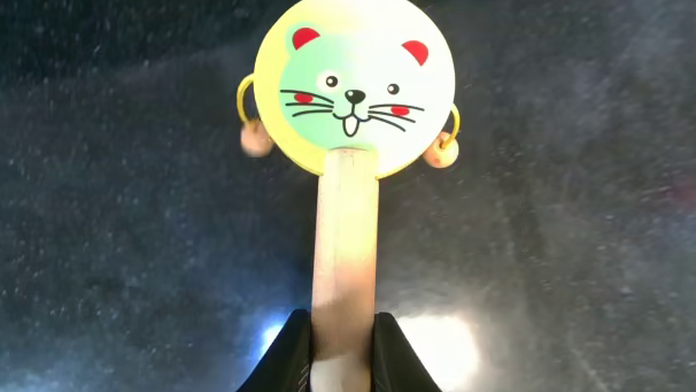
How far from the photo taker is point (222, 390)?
8.52 inches

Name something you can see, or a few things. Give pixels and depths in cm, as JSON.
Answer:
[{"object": "little drum toy", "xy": [355, 90], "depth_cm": 8.9}]

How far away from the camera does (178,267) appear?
221 mm

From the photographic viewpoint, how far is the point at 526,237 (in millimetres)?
231

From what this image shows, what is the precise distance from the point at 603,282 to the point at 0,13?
40.5 centimetres

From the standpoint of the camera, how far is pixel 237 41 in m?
0.234

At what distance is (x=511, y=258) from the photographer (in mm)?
229

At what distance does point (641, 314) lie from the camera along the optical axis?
0.229 metres

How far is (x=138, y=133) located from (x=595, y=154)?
0.283 m

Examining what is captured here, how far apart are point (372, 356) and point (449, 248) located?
15.2 centimetres

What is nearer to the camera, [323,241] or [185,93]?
[323,241]

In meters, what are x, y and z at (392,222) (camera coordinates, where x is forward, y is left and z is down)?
(0.229, -0.027, 0.016)

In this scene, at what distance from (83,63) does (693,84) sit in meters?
0.385

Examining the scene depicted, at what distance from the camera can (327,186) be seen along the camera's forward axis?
0.089 metres

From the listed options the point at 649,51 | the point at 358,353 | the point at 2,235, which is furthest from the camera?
the point at 649,51

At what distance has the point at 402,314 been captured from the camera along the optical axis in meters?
0.224

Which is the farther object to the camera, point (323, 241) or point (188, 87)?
point (188, 87)

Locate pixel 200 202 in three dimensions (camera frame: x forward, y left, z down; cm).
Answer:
(22.4, 8.9, 0.4)
